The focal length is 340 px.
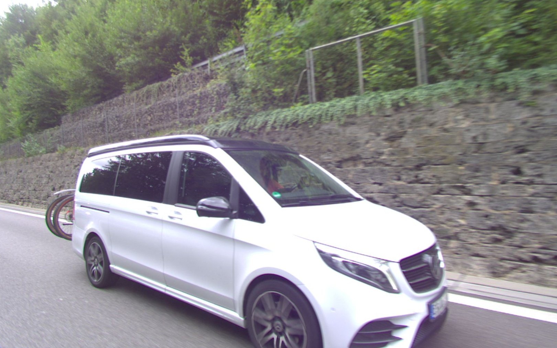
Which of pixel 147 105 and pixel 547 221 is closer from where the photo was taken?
pixel 547 221

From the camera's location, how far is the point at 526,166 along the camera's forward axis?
16.4 ft

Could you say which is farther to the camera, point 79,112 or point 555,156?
point 79,112

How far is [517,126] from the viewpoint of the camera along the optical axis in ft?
16.7

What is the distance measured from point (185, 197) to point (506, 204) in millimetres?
4336

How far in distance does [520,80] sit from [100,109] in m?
17.9

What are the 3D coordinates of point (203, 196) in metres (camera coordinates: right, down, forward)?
(-0.87, 0.26, 3.88)

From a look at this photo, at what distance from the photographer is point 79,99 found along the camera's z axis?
65.6 ft

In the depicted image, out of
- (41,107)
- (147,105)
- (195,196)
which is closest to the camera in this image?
(195,196)

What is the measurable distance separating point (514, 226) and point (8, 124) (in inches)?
1381

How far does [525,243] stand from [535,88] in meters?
2.13

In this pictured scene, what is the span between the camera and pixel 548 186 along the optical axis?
4.75 m

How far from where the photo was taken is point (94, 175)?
15.2 feet

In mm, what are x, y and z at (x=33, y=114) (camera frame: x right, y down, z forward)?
(-16877, -4006, 22716)

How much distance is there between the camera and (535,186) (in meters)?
4.81

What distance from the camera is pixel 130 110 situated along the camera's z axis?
603 inches

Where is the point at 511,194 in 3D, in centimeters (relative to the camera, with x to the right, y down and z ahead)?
(321, 27, 496)

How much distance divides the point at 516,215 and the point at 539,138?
1.08m

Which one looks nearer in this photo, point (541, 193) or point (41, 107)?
point (541, 193)

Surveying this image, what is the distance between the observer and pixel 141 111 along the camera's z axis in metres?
14.0

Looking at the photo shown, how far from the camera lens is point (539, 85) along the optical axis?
16.6 ft

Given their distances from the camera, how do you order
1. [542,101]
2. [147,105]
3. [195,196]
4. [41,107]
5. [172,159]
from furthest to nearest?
[41,107], [147,105], [542,101], [172,159], [195,196]

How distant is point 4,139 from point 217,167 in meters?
34.2
